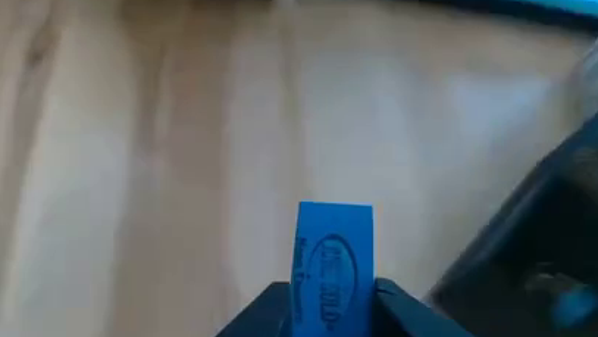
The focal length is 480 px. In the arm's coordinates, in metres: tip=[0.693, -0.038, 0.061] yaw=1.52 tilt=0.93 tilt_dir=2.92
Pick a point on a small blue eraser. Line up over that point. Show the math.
Small blue eraser: pixel (335, 303)
Where the gripper would land: (334, 302)
Offset right in the picture ≈ -0.003 m
Offset up in the picture ≈ -0.004 m
Picture right, in the arm's axes = (cos(yaw), sin(yaw)) = (cos(1.52), sin(1.52)) = (0.051, 0.999)
Picture up, in the arm's axes = (-sin(yaw), cos(yaw)) = (-0.999, 0.051)
Move = offset right * picture right + offset up * picture up = -0.003 * (0.051, 0.999) + (-0.004) * (-0.999, 0.051) = (0.004, -0.003) m
New position = tip + move = (0.693, -0.038) + (0.004, -0.003) = (0.697, -0.041) m
Distance to move = sqrt(0.004^2 + (-0.003)^2) = 0.005 m
Lined up already (within 0.02 m)? 0.005 < 0.02, so yes
